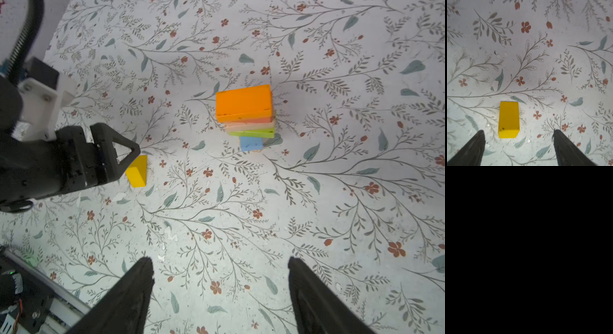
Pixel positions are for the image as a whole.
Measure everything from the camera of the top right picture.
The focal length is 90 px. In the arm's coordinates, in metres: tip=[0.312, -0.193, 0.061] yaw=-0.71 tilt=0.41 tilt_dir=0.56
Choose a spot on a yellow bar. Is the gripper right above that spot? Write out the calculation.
Yellow bar: pixel (508, 119)
Spot straight below the gripper: (516, 117)
Error right in the picture ~ -0.011 m
Error up in the picture ~ -0.003 m
Picture right, in the arm's axes = (cos(yaw), sin(yaw)) = (cos(-0.71), sin(-0.71)) = (0.758, -0.652)
Picture up, in the arm's axes = (-sin(yaw), cos(yaw)) = (0.652, 0.758)
Move = error right * picture right + error up * picture up = -0.011 * (0.758, -0.652) + (-0.003) * (0.652, 0.758) = (-0.010, 0.005) m
New position = tip + move = (0.312, -0.193) + (-0.010, 0.005) = (0.302, -0.188) m
Distance to move = sqrt((-0.010)**2 + 0.005**2) = 0.011 m
Lined up (within 0.02 m)? 0.011 < 0.02, so yes
